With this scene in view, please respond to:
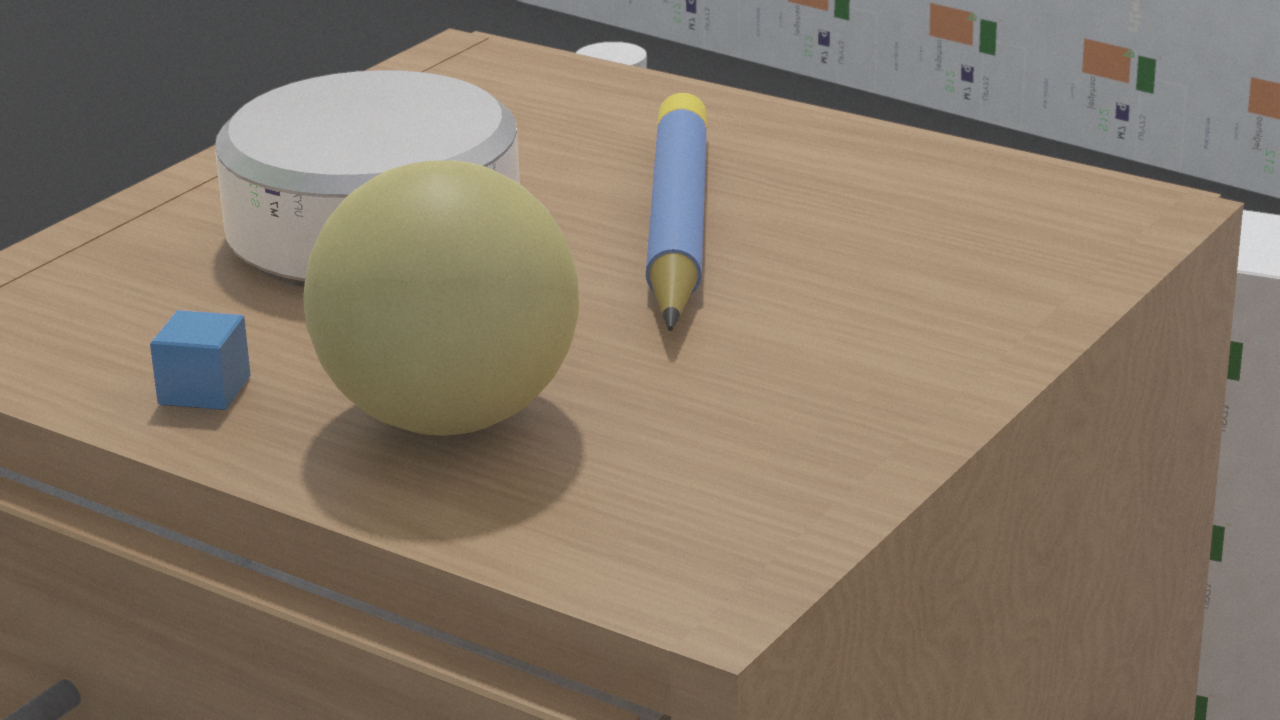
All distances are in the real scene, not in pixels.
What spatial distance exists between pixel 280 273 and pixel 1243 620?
0.443m

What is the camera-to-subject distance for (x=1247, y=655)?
3.160 feet

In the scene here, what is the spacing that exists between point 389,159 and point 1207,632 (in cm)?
43.5

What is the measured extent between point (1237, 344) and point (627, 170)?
27.1 cm

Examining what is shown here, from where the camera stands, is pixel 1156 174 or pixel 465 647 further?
pixel 1156 174

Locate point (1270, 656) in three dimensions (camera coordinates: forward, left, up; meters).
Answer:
(0.959, -0.242, -0.114)

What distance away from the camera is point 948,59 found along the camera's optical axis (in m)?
3.773

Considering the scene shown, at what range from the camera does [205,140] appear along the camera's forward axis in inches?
148.94

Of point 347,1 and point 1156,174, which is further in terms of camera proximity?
point 347,1

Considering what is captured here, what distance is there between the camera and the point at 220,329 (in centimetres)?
63.0

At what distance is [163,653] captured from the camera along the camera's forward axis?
0.614 meters

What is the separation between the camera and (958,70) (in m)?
3.769

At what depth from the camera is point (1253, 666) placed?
96.4cm

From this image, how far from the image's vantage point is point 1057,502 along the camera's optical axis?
0.656 meters

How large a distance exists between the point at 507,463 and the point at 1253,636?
1.481 feet

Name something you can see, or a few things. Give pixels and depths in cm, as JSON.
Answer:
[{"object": "ball", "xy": [441, 297], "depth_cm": 57.5}]

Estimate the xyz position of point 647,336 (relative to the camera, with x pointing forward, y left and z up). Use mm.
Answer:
(661, -2, 6)

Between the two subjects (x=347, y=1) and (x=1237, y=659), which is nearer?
(x=1237, y=659)
